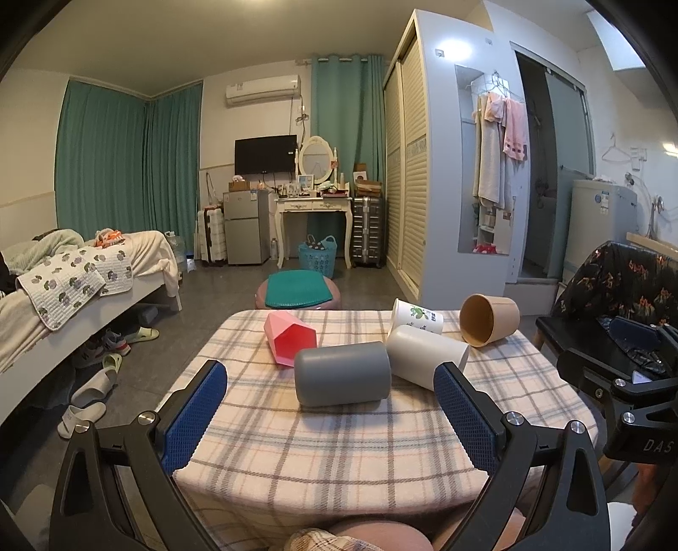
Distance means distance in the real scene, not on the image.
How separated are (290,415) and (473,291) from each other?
1.52 m

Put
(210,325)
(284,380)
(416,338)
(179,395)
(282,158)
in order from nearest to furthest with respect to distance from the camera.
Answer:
1. (179,395)
2. (416,338)
3. (284,380)
4. (210,325)
5. (282,158)

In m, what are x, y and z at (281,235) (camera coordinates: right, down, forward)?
(-0.489, -0.564, 2.587)

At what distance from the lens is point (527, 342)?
375 millimetres

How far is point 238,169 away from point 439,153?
229.7 cm

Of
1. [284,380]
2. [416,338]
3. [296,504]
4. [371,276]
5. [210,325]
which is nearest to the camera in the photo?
[296,504]

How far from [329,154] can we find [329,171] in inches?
7.84

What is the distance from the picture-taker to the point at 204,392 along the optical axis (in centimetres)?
8.6

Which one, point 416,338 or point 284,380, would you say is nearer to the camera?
point 416,338

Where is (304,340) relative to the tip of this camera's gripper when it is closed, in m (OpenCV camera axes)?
(-0.033, 0.034, 0.223)

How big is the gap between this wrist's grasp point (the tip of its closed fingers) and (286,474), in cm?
15.7

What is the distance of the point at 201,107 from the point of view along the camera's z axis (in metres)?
2.41

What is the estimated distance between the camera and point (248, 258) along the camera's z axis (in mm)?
2717

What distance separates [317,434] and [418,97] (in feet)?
5.87

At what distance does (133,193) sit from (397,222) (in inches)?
128.67

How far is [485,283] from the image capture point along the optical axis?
1.43 metres

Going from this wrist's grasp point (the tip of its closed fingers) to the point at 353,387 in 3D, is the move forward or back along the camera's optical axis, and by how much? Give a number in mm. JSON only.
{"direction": "forward", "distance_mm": 132}

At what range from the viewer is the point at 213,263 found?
276.3 centimetres

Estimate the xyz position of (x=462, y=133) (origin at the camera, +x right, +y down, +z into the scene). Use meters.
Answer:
(0.740, -0.874, 1.124)

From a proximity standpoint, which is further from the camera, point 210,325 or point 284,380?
point 210,325

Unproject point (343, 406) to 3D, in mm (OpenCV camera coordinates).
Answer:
(17, 137, 287)

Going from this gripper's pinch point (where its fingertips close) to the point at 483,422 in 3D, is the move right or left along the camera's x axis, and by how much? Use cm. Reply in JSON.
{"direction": "right", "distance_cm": 4.9}

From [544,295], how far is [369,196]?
1.81 m

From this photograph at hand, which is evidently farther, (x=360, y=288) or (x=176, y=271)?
(x=360, y=288)

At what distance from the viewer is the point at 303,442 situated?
0.776 feet

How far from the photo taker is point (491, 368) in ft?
1.07

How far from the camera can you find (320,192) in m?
2.45
